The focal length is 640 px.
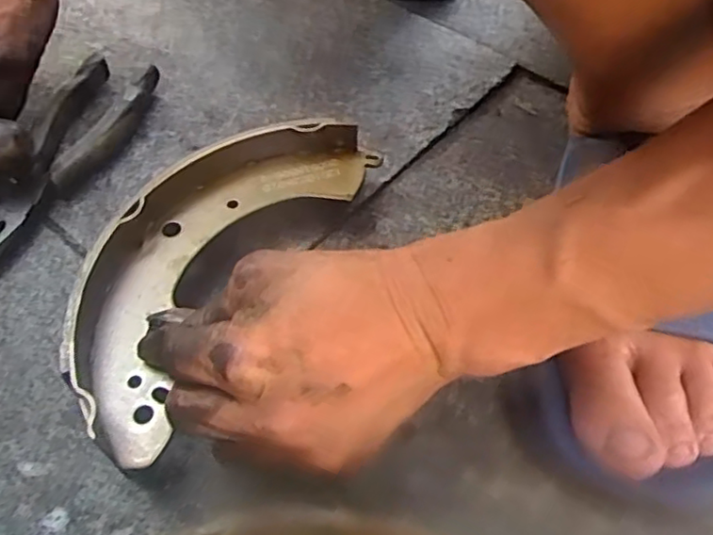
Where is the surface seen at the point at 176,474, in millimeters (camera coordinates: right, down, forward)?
(-80, 91, 280)

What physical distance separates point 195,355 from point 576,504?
0.170 meters

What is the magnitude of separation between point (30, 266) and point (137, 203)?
79 millimetres

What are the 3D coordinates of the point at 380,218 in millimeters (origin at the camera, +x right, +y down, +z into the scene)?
(14, -28, 371)

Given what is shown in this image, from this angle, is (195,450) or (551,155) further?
(551,155)

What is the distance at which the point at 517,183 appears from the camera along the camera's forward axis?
387 millimetres

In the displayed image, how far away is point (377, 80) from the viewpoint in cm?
44.0

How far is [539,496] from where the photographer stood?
0.273 metres

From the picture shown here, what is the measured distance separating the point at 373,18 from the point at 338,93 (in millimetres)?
94

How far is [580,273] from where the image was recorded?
219mm

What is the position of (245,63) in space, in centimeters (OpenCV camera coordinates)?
(-7.9, -14.4, 44.8)

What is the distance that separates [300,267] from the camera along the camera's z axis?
0.813 ft

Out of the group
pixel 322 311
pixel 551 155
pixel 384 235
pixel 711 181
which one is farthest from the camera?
pixel 551 155

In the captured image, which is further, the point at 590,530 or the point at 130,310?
the point at 130,310

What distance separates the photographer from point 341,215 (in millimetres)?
370

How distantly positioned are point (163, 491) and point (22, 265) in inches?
6.18

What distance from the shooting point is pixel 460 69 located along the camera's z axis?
450 millimetres

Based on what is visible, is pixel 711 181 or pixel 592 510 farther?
pixel 592 510

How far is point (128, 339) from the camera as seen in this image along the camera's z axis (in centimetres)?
29.4

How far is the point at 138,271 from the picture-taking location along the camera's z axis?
0.318 metres

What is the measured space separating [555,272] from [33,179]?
306mm

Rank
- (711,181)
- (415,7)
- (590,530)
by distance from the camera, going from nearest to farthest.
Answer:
(711,181), (590,530), (415,7)

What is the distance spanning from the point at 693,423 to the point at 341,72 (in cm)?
31.0
